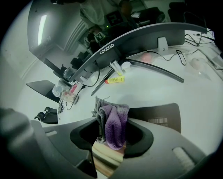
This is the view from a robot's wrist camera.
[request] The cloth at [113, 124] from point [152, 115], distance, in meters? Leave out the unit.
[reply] 0.077
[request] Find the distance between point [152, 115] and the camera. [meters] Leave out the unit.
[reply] 0.082
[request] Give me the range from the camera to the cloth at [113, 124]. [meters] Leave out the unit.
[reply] 0.074
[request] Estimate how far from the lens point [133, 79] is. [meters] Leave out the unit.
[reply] 0.158
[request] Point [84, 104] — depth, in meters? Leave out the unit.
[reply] 0.258
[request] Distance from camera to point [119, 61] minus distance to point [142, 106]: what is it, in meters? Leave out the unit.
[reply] 0.094
